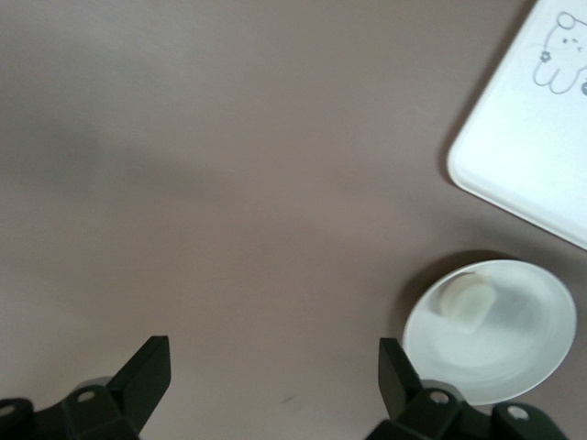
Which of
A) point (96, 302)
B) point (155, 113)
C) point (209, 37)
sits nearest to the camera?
point (209, 37)

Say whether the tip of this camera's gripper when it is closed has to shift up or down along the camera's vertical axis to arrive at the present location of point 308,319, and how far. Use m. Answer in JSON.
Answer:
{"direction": "down", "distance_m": 0.055}

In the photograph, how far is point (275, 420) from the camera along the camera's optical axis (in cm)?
48.5

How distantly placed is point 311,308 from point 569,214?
1.011 feet

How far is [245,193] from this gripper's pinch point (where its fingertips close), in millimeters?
246

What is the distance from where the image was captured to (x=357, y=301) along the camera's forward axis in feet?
1.402

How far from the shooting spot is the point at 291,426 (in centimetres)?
48.8

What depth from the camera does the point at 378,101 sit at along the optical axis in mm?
357

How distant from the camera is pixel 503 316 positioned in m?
0.426

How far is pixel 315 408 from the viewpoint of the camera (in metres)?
0.478

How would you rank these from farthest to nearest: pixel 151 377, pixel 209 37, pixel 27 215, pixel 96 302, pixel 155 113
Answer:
pixel 96 302
pixel 27 215
pixel 155 113
pixel 209 37
pixel 151 377

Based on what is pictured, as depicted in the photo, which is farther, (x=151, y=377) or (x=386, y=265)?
(x=386, y=265)

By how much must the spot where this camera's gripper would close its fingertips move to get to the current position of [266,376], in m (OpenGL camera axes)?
(-0.029, -0.136, -0.298)

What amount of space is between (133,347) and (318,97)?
0.378 m

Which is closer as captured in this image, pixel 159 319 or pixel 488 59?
pixel 488 59

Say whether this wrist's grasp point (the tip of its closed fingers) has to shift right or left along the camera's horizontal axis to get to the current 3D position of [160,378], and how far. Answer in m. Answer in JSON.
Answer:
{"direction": "left", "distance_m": 0.044}

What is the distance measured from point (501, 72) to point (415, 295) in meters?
0.254

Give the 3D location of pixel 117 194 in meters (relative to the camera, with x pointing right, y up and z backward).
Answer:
(-0.196, 0.032, -0.388)

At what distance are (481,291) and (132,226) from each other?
0.394 meters

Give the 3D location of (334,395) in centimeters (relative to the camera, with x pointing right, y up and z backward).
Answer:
(5.1, -22.9, -47.1)

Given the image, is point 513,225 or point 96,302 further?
point 96,302

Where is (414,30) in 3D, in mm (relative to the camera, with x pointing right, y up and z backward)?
(113, 185, -337)

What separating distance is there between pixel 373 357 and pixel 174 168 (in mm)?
332

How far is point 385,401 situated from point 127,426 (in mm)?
96

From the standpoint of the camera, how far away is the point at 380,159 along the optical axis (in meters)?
0.375

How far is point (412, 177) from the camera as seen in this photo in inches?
15.00

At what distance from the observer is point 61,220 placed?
15.63 inches
